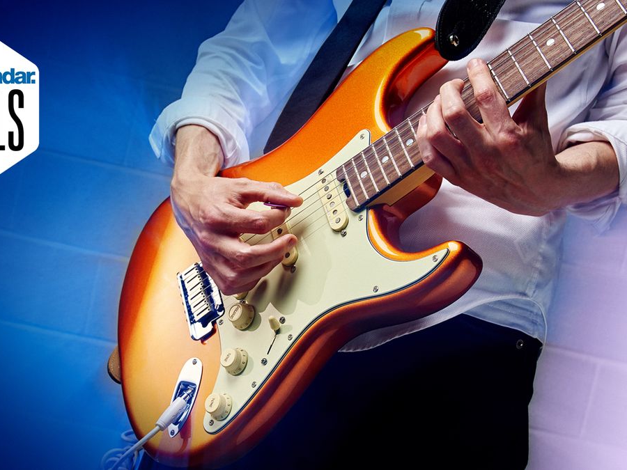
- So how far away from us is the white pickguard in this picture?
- 66.8 cm
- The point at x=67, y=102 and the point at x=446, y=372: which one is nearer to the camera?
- the point at x=446, y=372
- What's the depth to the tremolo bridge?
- 73.6 cm
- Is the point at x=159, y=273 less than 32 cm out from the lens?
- no
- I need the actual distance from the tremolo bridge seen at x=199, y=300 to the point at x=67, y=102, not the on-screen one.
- 27.4 cm
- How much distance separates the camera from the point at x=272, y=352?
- 66.2 cm
